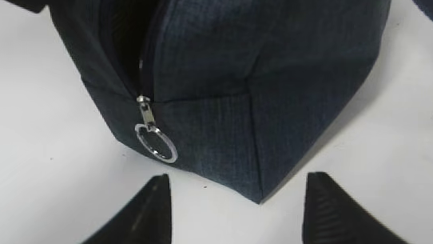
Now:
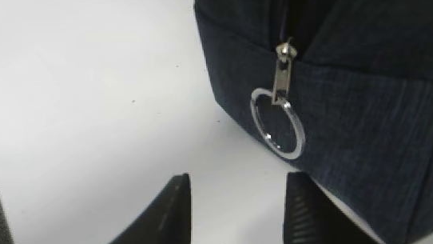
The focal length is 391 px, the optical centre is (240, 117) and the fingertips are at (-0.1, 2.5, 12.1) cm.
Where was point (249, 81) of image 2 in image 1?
[130, 121]
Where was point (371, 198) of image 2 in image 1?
[230, 173]
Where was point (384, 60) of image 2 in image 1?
[202, 89]
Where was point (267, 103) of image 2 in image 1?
[146, 131]
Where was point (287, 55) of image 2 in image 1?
[144, 102]
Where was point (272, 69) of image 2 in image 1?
[139, 111]
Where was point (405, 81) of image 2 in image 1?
[218, 98]
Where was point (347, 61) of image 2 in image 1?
[181, 95]
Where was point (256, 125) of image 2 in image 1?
[145, 147]
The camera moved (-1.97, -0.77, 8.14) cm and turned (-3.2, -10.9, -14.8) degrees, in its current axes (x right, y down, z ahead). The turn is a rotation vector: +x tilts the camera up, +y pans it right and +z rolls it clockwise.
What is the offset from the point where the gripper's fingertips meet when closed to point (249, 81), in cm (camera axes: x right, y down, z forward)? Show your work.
Match in image 1: (130, 121)
Lens distortion: small
Without the rotation = (130, 121) rotated by (3.2, 10.9, 14.8) degrees = (211, 82)
Parallax in x = 211 - 249 = -38 px
Pixels from centre = 211 - 240 = -29 px
Depth = (focal length * move right - pixels from centre * move ahead) / parallax = (391 * (-1.97) - (-29) * 8.14) / (-38) = (-770.27 - (-236.06)) / (-38) = -534.21 / (-38) = 14.1 cm
Right of the camera = (x - centre x) * depth / focal length = (249 - 240) * 14.1 / 391 = 0.3 cm
Down from the camera = (y - centre y) * depth / focal length = (81 - 117) * 14.1 / 391 = -1.3 cm
Offset = (right, down, depth) - fingertips = (0.3, -1.3, 14.1) - (-0.1, 2.5, 12.1) = (0.4, -3.8, 2.0) cm
If I closed now, would that point be between the fingertips? no
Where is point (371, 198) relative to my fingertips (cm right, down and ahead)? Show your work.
Match in image 1: (230, 173)
Lens distortion: small
Without the rotation = (230, 173) rotated by (3.2, 10.9, 14.8) degrees = (293, 157)
Parallax in x = 293 - 371 = -78 px
Pixels from centre = 293 - 240 = 53 px
Depth = (focal length * move right - pixels from centre * move ahead) / parallax = (391 * (-1.97) - 53 * 8.14) / (-78) = (-770.27 - 431.42) / (-78) = -1201.69 / (-78) = 15.4 cm
Right of the camera = (x - centre x) * depth / focal length = (371 - 240) * 15.4 / 391 = 5.2 cm
Down from the camera = (y - centre y) * depth / focal length = (198 - 117) * 15.4 / 391 = 3.2 cm
Offset = (right, down, depth) - fingertips = (5.2, 3.2, 15.4) - (-0.1, 2.5, 12.1) = (5.3, 0.7, 3.3) cm
If I closed now, would that point be between the fingertips? no
